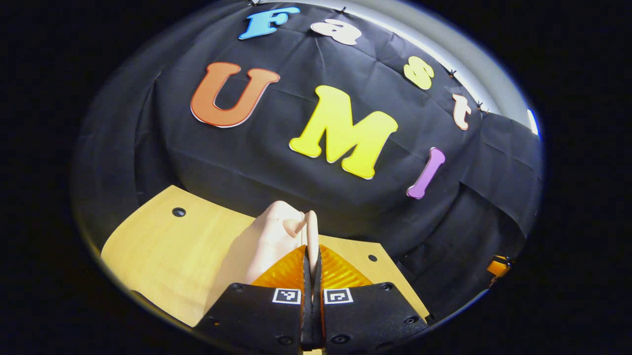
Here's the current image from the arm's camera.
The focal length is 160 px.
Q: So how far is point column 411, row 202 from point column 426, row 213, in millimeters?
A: Roughly 183 mm.
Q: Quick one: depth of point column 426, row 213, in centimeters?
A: Approximately 69.9 cm.
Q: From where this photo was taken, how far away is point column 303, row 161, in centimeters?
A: The camera is 52.3 cm from point column 303, row 161.
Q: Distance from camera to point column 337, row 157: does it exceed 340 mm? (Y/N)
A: Y
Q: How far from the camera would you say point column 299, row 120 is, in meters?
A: Point column 299, row 120 sits about 0.478 m away.
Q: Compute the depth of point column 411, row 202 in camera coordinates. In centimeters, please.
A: Close to 65.8 cm.
